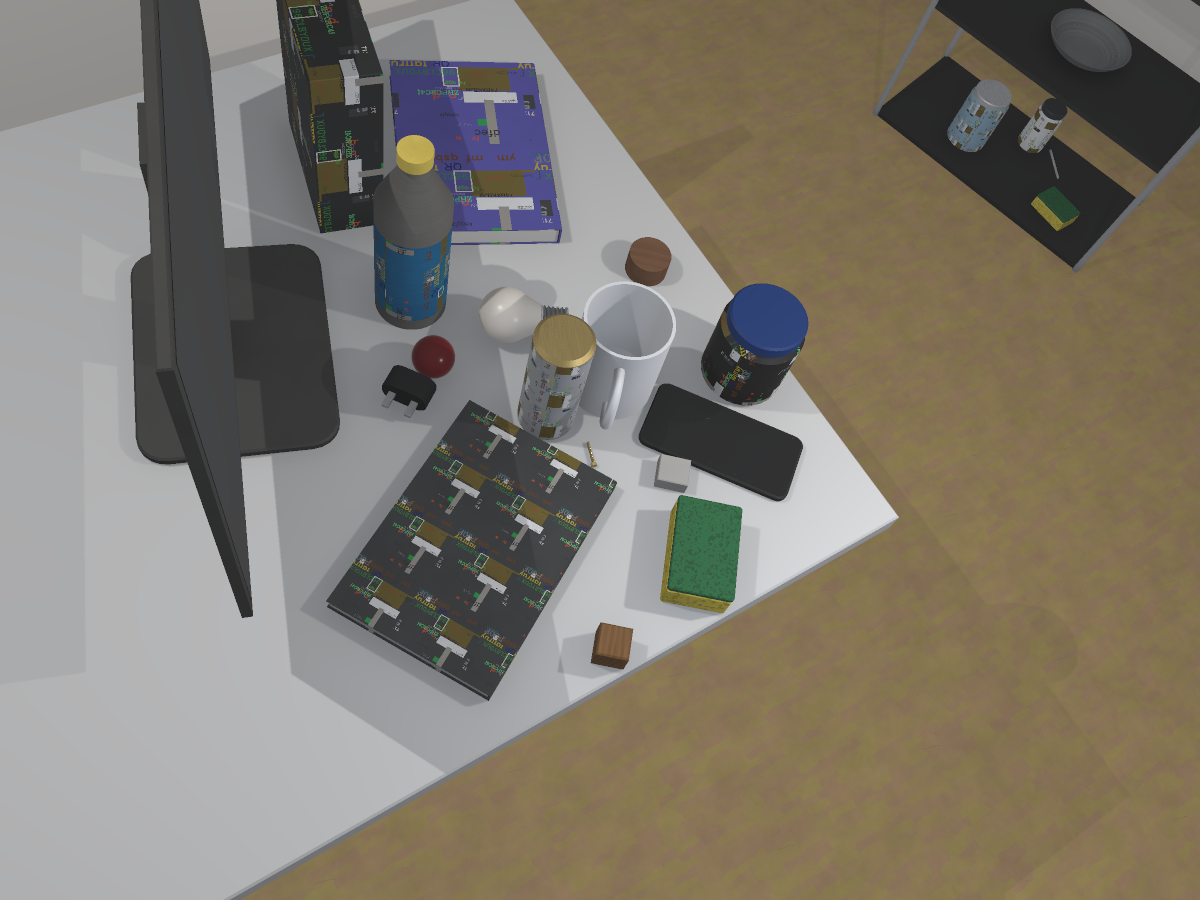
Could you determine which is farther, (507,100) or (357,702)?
(507,100)

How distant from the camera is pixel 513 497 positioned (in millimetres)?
963

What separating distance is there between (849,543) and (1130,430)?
149.1 centimetres

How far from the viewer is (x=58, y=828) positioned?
79.6cm

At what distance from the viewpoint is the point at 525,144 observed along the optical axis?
1143mm

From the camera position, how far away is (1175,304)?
7.943 ft

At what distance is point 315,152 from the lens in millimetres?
976

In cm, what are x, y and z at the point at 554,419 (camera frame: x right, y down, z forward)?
(-4.0, -2.7, 97.4)

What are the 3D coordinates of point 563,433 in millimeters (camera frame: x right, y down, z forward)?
(-33, -15, 1008)

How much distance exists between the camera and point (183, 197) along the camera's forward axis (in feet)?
2.11

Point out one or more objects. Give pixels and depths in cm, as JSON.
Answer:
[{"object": "jar", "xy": [754, 344], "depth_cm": 97.9}, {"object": "block", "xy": [672, 473], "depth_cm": 99.9}]

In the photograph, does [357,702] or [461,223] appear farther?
[461,223]

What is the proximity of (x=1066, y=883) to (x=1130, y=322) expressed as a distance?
1.21m

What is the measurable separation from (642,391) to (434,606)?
10.65 inches

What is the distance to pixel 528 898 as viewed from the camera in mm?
1635

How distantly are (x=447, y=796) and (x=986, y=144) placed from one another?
187.7 centimetres

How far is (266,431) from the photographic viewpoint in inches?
37.70

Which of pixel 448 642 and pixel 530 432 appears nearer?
pixel 448 642
